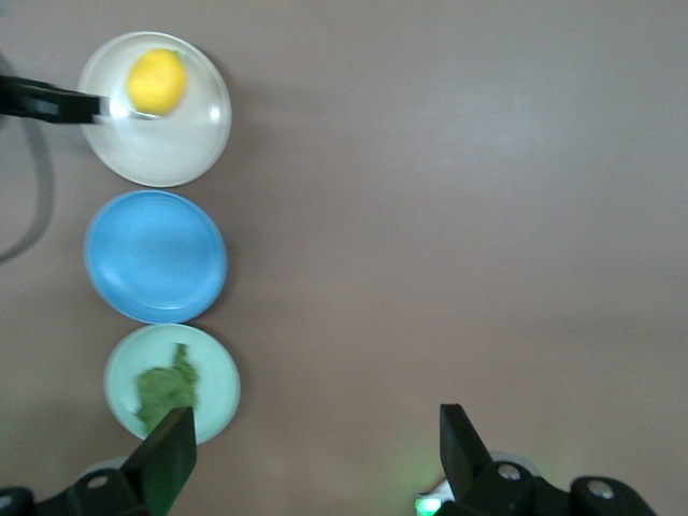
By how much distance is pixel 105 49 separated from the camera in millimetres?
542

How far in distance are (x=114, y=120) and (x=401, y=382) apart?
1.865 feet

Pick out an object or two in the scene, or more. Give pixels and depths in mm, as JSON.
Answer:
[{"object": "blue plate", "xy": [156, 256], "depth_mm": 608}, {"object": "lettuce", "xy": [165, 390], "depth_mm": 629}]

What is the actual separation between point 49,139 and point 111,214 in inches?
5.37

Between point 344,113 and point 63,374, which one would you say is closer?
point 344,113

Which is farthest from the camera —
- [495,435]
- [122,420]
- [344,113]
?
[495,435]

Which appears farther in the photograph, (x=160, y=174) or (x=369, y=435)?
(x=369, y=435)

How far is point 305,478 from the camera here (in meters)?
0.688

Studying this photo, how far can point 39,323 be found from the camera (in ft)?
2.088

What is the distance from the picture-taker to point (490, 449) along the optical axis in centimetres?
67.9

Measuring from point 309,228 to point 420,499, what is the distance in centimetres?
49.2

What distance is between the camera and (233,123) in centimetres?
57.9

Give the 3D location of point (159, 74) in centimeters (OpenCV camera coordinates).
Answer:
(-22.3, -22.1, 49.2)

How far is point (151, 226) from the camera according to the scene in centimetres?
59.6

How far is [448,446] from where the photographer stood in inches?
5.32

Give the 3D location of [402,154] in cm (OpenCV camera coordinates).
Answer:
(7.9, -15.0, 59.0)

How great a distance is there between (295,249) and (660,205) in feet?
1.782

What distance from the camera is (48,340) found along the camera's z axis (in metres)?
0.641
